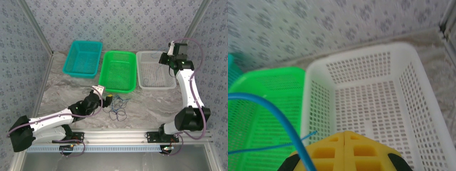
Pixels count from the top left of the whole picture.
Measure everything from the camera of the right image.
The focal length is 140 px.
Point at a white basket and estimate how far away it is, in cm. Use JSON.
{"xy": [363, 51], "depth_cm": 33.7}
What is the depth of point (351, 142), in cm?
7.4
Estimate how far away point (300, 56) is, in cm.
54.6
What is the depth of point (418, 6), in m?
0.40
